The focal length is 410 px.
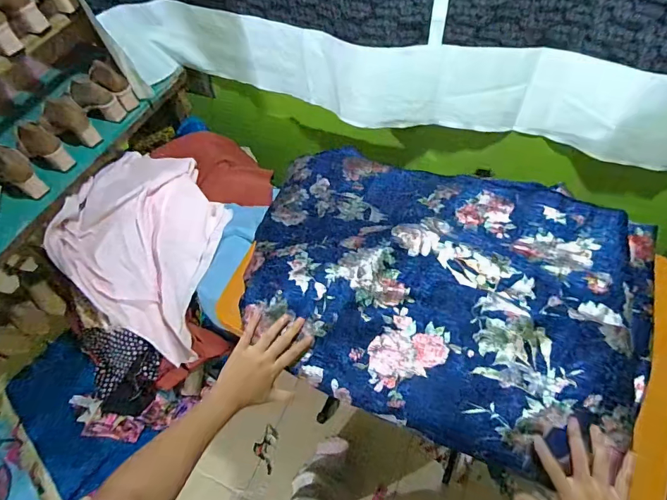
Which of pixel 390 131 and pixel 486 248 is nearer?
pixel 486 248

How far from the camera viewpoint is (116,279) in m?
1.121

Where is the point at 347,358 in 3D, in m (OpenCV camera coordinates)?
(0.022, 0.160, 0.615)

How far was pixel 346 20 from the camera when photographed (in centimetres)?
92.7

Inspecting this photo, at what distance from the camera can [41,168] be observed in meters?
1.051

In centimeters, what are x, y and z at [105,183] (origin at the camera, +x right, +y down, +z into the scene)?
(-64.6, -18.9, 116.3)

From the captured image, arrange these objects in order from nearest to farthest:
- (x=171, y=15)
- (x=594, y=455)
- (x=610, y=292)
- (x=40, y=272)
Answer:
(x=594, y=455), (x=610, y=292), (x=171, y=15), (x=40, y=272)

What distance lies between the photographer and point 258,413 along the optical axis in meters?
1.291

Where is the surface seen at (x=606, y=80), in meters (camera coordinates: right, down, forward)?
(0.584, -0.363, 0.889)

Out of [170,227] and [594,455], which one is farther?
[170,227]

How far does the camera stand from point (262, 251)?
2.309 ft

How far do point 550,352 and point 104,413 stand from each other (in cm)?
128.6

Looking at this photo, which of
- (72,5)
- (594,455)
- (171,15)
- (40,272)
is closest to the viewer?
(594,455)

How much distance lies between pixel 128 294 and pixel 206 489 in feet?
1.960

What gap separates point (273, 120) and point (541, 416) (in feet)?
4.116

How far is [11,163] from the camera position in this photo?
3.404 ft

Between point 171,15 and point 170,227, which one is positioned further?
point 171,15

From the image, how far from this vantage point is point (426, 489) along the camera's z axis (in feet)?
3.824

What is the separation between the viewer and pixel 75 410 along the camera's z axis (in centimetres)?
129.7

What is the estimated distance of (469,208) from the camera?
2.620ft

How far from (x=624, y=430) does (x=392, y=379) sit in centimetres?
29.6

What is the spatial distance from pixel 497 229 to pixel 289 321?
1.373 ft

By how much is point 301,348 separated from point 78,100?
0.998m
